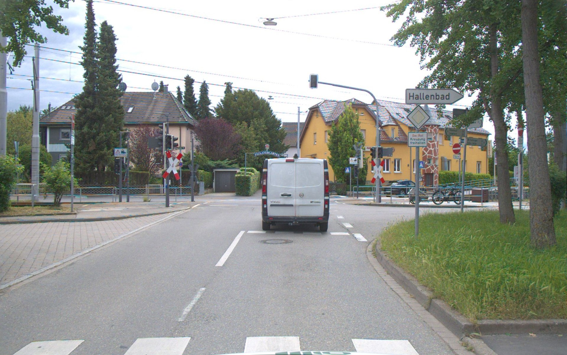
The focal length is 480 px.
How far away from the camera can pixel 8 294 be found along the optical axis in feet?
21.3

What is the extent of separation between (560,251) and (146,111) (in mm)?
54810

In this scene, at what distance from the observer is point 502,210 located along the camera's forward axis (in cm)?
1265

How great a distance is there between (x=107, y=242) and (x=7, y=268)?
10.1 ft

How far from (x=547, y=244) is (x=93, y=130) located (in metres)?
38.9

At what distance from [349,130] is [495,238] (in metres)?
44.2

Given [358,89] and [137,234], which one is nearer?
[137,234]

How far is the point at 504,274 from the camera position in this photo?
16.6ft

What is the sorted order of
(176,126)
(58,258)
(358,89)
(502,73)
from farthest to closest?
(176,126) > (358,89) > (502,73) > (58,258)

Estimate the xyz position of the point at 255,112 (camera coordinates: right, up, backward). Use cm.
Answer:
(-437, 788, -6371)

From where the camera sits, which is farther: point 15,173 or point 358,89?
point 358,89

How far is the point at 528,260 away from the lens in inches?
217

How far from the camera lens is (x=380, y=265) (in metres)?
8.33

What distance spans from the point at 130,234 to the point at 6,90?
1034 cm

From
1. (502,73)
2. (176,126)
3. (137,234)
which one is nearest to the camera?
(502,73)

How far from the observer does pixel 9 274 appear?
25.8 ft

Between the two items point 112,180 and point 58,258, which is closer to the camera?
point 58,258

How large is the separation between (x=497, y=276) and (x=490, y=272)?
0.09 m

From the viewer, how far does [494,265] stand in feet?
17.8

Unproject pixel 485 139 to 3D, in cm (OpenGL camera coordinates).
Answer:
(675, 114, -1627)

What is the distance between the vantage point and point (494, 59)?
1292 cm

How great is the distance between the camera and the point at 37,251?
394 inches

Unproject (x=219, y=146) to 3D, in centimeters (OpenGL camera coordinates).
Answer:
(-795, 306, -5518)
